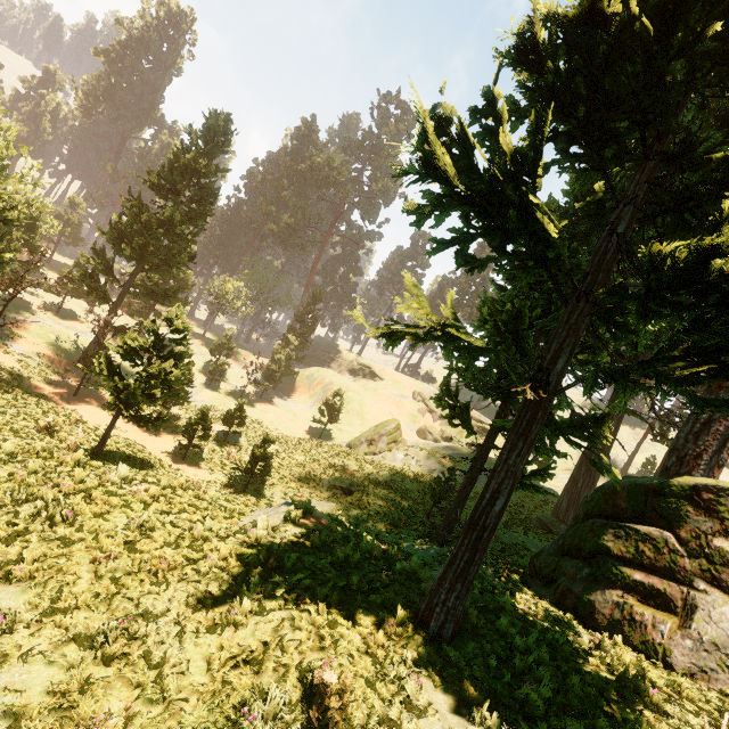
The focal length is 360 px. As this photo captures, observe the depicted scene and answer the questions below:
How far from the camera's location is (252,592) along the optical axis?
656 cm

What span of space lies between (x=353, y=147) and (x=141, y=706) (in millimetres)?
76809

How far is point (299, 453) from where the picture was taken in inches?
1176

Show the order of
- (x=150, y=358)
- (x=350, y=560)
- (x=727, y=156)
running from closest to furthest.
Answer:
(x=727, y=156) < (x=350, y=560) < (x=150, y=358)

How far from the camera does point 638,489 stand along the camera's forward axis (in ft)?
38.8

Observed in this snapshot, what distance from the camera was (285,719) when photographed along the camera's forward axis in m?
4.49

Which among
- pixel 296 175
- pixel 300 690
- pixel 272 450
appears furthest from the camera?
pixel 296 175

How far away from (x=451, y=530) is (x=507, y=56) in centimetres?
1852

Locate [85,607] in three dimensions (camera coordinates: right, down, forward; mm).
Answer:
(-4256, 3716, 5570)

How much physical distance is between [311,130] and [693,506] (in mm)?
76272

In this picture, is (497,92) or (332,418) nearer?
(497,92)

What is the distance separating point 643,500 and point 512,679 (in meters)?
8.52

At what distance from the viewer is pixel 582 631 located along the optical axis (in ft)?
35.7

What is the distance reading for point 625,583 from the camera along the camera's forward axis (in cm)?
1087

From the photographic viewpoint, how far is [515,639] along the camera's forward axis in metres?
7.08

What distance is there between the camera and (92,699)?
430 cm

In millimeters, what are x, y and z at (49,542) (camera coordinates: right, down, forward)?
(-5721, 3238, 6621)

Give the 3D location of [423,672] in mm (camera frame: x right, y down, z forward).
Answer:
(949, 4983, 5895)

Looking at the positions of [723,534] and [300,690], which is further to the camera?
[723,534]

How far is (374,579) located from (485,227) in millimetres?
8045

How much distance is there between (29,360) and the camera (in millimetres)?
26719

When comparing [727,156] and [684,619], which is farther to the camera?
[684,619]

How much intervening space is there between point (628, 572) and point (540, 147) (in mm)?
12124
